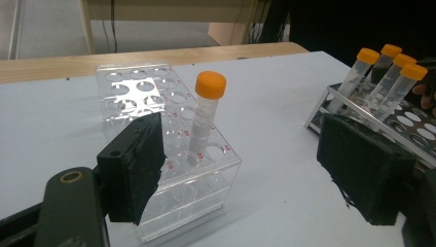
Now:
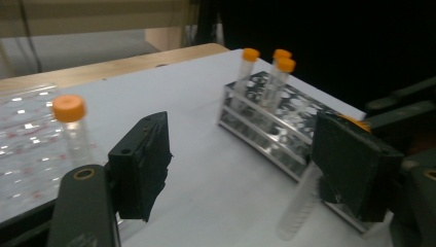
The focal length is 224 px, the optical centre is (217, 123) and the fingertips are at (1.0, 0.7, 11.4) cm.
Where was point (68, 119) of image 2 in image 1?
[209, 96]
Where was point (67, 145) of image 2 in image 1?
[193, 122]
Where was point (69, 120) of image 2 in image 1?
[210, 97]
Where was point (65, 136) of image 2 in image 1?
[198, 112]
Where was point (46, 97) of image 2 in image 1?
[163, 72]
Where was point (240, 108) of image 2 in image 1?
[340, 112]
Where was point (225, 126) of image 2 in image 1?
[315, 128]
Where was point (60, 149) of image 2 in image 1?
[185, 125]
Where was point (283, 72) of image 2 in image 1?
[407, 79]
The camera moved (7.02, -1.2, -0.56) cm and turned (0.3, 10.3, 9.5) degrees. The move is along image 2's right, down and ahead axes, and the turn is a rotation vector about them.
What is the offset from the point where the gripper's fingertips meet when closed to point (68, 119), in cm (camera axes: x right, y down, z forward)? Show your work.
Match in image 1: (209, 96)
Lens distortion: small
With the camera's turn undone = (209, 96) rotated by (-0.3, -10.3, -9.5) degrees = (164, 102)
Shift in x = 164 - 68 = 96 px
Pixels from centre = 164 - 217 = -53 px
Depth = (focal length · move right - pixels from centre · move ahead) / shift = (224 · 7.02 - (-53) · (-0.56)) / 96 = (1572.48 - 29.68) / 96 = 1542.8 / 96 = 16.1 cm
Right of the camera ≈ -10.9 cm
Down from the camera ≈ -0.3 cm
Offset = (right, down, depth) - fingertips = (-10.9, -0.3, 16.1) - (1.0, 0.7, 11.4) = (-11.9, -1.0, 4.7) cm
If I closed now, would that point be between the fingertips? no
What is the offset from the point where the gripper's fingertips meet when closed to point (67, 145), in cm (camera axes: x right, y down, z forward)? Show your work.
Match in image 1: (193, 122)
Lens distortion: small
With the camera's turn undone = (193, 122) rotated by (-0.3, -10.3, -9.5) degrees = (151, 131)
Shift in x = 151 - 67 = 84 px
Pixels from centre = 151 - 217 = -66 px
Depth = (focal length · move right - pixels from centre · move ahead) / shift = (224 · 7.02 - (-66) · (-0.56)) / 84 = (1572.48 - 36.96) / 84 = 1535.52 / 84 = 18.3 cm
Right of the camera ≈ -12.5 cm
Down from the camera ≈ 1.8 cm
Offset = (right, down, depth) - fingertips = (-12.5, 1.8, 18.3) - (1.0, 0.7, 11.4) = (-13.5, 1.1, 6.9) cm
If I closed now, would that point be between the fingertips? no
